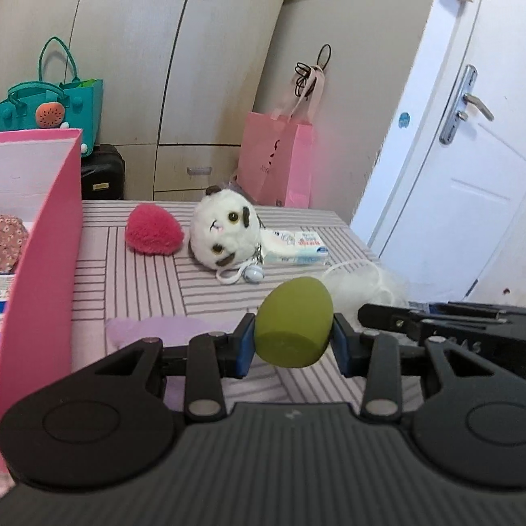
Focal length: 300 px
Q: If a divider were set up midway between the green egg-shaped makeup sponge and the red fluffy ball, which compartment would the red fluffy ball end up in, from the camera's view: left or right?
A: left
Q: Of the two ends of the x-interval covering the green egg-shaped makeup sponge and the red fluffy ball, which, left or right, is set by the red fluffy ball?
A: left
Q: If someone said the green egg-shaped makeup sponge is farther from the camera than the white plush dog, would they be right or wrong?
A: wrong
